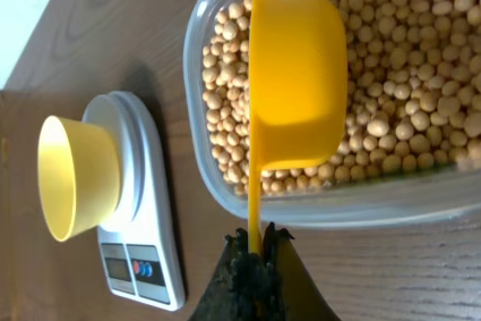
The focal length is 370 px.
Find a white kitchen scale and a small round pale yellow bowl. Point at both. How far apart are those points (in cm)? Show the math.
White kitchen scale: pixel (139, 256), depth ≈ 36.1 cm
Small round pale yellow bowl: pixel (78, 170), depth ≈ 30.8 cm
Offset across the image ≈ 9.7 cm
Depth offset = 36.1 − 30.8 = 5.3 cm
Total distance = √(offset across the image² + depth offset²) = √(9.7² + 5.3²) = 11.1 cm
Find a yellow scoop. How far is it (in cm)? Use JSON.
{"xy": [298, 40], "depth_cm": 10.7}
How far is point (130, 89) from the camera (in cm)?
41.3
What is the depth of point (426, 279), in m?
0.178
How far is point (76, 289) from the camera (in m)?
0.578
